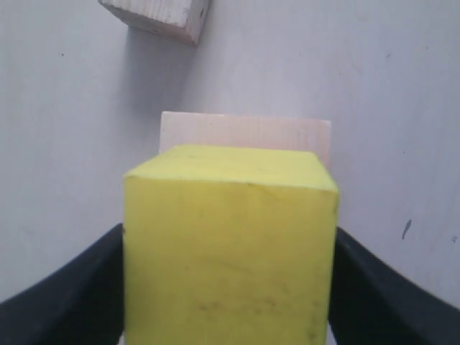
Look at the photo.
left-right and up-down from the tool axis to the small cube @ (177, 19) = Aligning the claw with the small cube @ (177, 19) in the tool frame takes 28 millimeters left and 73 millimeters up.
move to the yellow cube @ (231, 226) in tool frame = 1 millimeter to the left, 26 millimeters up, 27 millimeters back.
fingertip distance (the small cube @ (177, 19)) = 127 millimeters.
